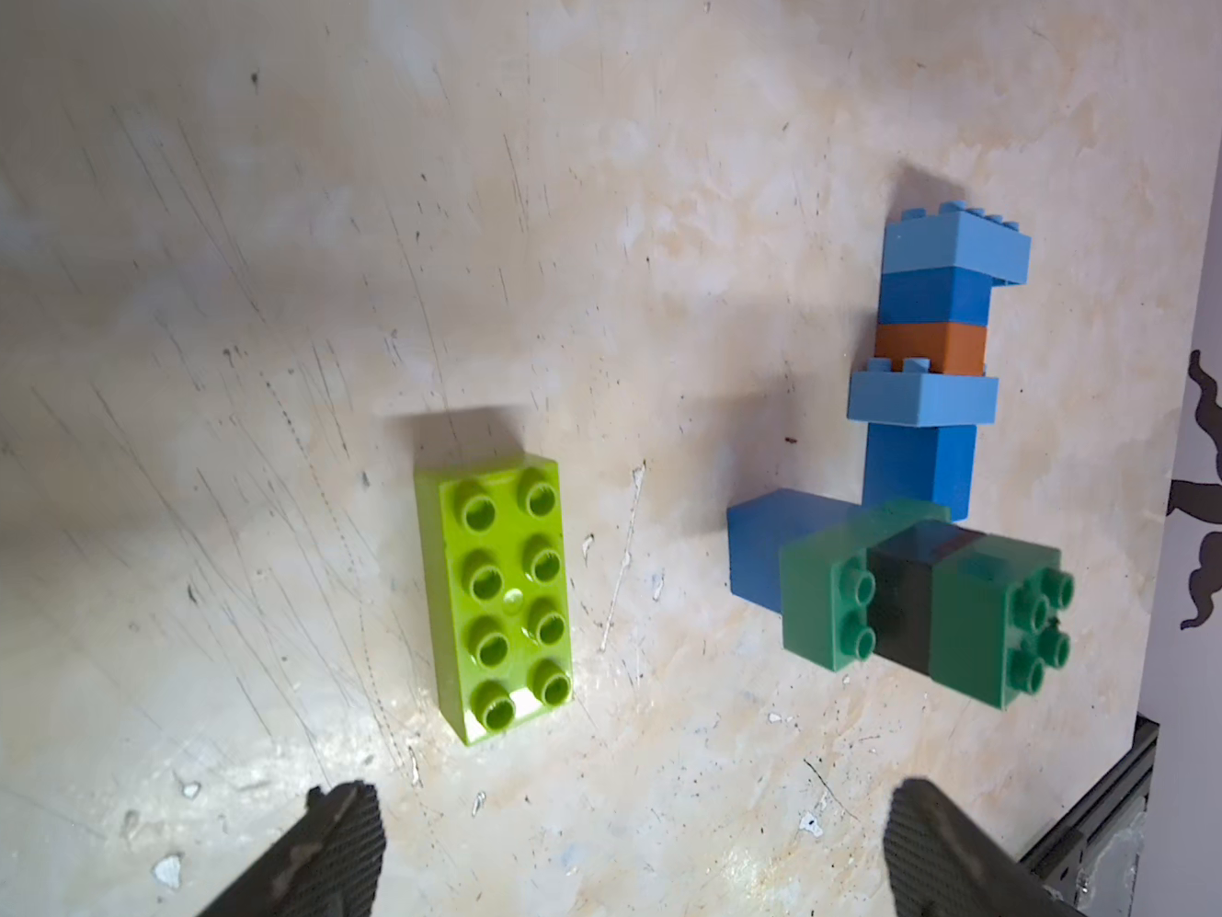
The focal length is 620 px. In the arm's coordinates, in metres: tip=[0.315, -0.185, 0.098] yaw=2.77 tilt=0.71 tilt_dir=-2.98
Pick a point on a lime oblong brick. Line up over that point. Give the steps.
Lime oblong brick: at (496, 602)
Where the gripper would land: (462, 665)
Offset right in the image ≈ 0.008 m
Offset up in the image ≈ 0.015 m
Image right, in the arm's axes = (cos(yaw), sin(yaw)) = (cos(2.77), sin(2.77)) = (-0.932, 0.363)
Image up, in the arm's axes = (-sin(yaw), cos(yaw)) = (-0.363, -0.932)
Move = offset right × image right + offset up × image up = 0.008 × (-0.932, 0.363) + 0.015 × (-0.363, -0.932) = (-0.013, -0.011) m
New position = tip + move = (0.315, -0.185) + (-0.013, -0.011) = (0.302, -0.196) m
Distance to move = √((-0.013)² + (-0.011)²) = 0.017 m
Lined up before the move (within 0.02 m)? 0.017 < 0.02, so yes
